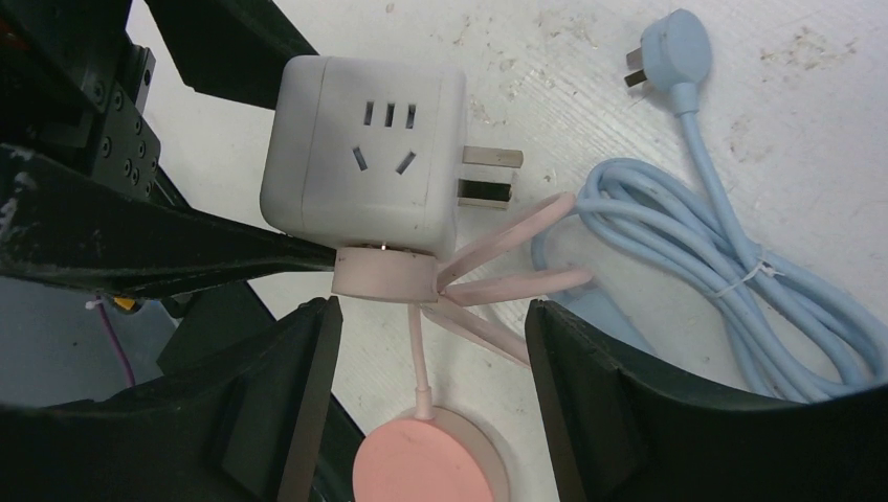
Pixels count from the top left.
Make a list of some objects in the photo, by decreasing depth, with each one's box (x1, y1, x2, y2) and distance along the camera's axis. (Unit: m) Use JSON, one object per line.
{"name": "blue power cable", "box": [574, 10, 888, 403], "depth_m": 0.218}
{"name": "pink corded device", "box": [261, 56, 592, 502], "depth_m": 0.132}

